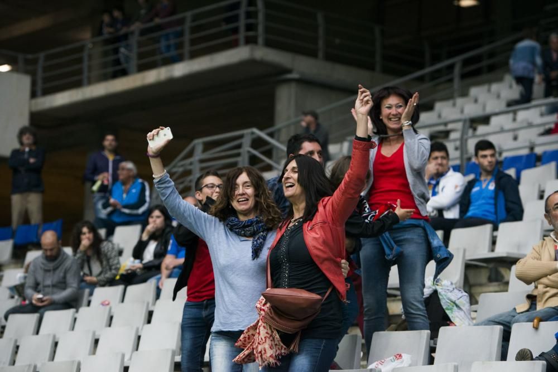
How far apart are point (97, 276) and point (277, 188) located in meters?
7.42

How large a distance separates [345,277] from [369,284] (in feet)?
3.77

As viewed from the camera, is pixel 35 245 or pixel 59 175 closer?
pixel 35 245

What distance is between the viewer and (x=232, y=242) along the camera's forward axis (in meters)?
8.74

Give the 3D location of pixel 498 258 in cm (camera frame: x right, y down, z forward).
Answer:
(144, 48, 1252)

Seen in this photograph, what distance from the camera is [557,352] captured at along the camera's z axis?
27.9ft

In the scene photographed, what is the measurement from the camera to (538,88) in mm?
23296

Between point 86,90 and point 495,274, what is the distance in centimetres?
1753

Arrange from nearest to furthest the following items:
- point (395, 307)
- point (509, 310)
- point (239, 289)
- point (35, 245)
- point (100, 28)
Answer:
point (239, 289) → point (509, 310) → point (395, 307) → point (35, 245) → point (100, 28)

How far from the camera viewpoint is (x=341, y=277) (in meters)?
8.02

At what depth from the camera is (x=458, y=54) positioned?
32155 mm

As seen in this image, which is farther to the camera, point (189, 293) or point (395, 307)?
point (395, 307)

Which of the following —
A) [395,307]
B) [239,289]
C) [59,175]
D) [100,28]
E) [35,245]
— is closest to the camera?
[239,289]

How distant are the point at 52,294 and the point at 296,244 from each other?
27.8 ft

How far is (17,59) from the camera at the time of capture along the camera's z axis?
3887 centimetres

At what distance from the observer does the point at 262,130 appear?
3328cm

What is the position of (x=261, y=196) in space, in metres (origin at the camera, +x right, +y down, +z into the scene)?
(-0.08, 0.05, 8.81)

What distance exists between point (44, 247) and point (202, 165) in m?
5.32

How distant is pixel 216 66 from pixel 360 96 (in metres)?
18.3

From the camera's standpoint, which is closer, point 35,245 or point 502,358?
point 502,358

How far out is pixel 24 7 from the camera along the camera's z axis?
118 feet

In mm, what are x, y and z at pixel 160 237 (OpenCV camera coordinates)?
(-1020, 442, 16375)

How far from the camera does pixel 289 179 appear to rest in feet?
27.3
